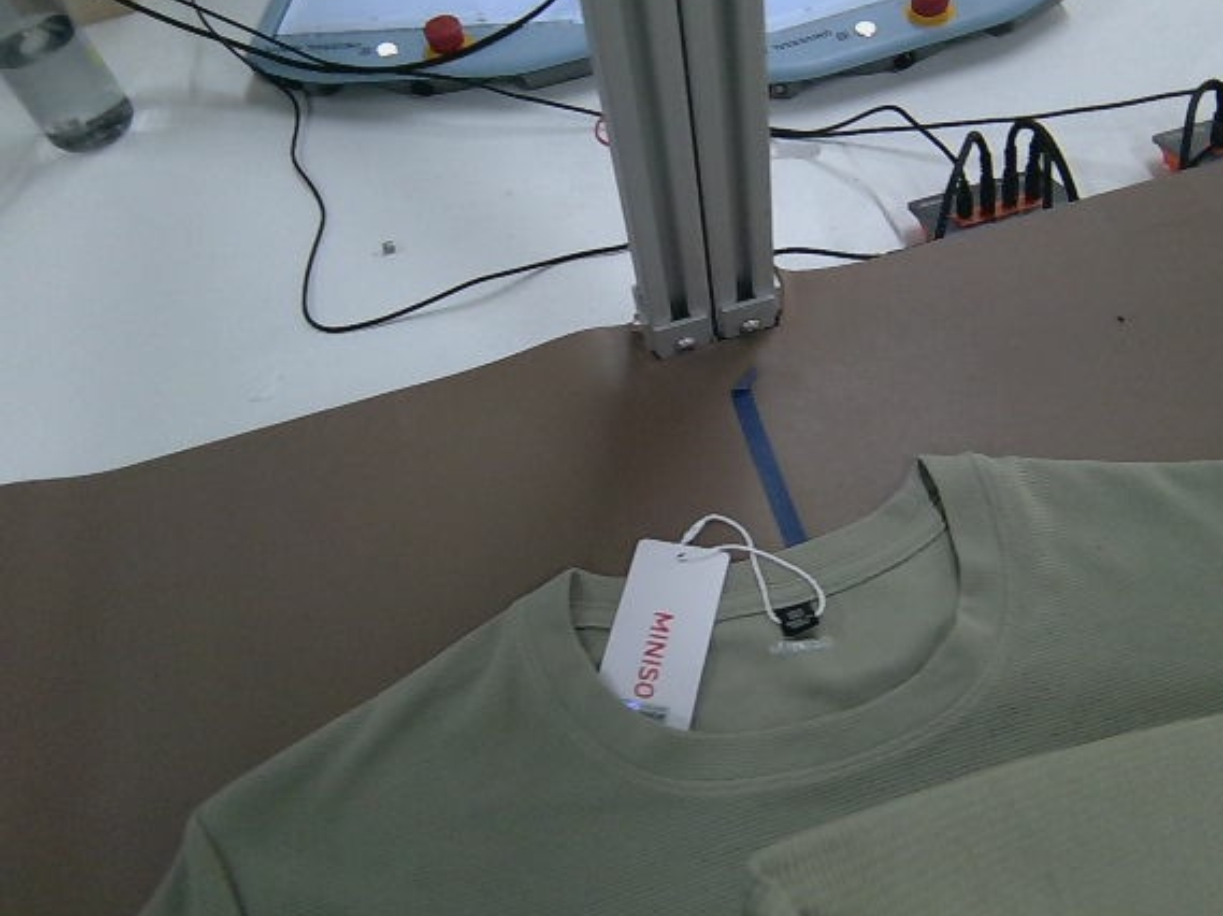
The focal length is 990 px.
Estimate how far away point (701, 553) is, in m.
0.427
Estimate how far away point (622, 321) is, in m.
0.645
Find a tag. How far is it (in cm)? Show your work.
Pixel: (667, 613)
Edge pixels: (641, 713), (681, 546)
Size in pixels = √((681 − 641)² + (713 − 546)²) = 172 px
Actual size ≈ 7.3 cm
Depth = focal length × actual size ÷ size in pixels = 990 × 7.3 ÷ 172 = 42.0 cm
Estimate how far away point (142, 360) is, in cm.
66.2
